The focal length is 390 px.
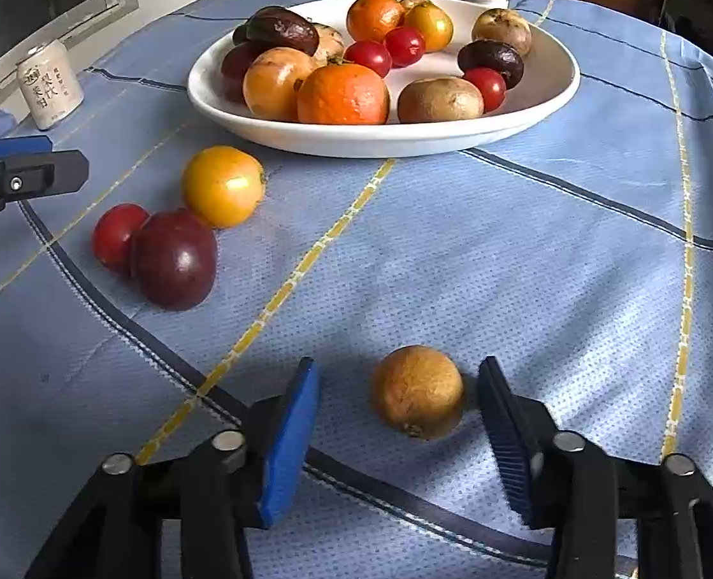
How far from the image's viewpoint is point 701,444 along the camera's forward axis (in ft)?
0.301

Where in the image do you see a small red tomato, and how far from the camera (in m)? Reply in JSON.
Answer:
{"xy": [116, 233], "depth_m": 0.152}

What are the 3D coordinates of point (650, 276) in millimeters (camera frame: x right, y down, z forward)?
(128, -4, 138)

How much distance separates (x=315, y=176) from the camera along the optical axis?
0.190m

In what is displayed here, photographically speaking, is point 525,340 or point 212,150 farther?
point 212,150

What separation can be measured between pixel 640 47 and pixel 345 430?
498mm

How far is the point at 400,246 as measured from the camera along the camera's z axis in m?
0.162

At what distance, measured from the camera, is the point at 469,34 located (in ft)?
0.877

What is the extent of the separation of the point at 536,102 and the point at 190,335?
216 millimetres

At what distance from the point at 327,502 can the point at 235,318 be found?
3.07 inches

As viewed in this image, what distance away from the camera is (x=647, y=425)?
104 mm

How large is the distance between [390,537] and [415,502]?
0.013 m

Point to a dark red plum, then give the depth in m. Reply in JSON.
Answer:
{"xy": [174, 257], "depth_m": 0.136}

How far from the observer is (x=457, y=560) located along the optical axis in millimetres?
92

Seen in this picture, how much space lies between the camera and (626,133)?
0.653 ft

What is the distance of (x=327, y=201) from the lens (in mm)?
181

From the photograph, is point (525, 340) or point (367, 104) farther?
point (367, 104)

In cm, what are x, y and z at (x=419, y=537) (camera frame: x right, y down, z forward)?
(1.6, 7.3, 9.8)

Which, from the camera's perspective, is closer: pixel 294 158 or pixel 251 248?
pixel 251 248

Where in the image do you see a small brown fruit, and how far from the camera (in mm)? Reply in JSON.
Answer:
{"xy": [417, 390], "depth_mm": 104}

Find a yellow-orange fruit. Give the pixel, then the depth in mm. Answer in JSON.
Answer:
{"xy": [222, 185], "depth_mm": 154}
